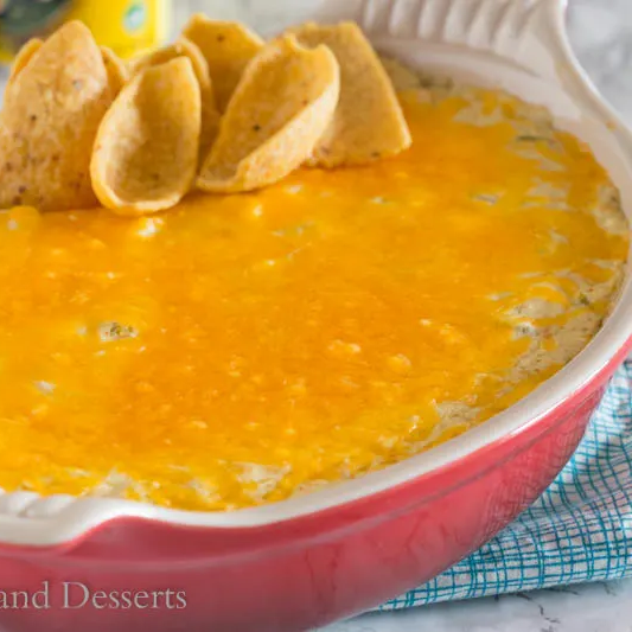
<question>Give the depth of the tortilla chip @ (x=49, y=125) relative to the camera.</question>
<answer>About 54.1 cm from the camera.</answer>
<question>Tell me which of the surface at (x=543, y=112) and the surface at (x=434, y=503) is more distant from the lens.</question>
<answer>The more distant is the surface at (x=543, y=112).</answer>
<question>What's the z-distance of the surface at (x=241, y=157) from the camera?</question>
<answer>56.0 cm, roughly.</answer>
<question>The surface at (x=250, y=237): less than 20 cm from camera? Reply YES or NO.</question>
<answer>NO.</answer>
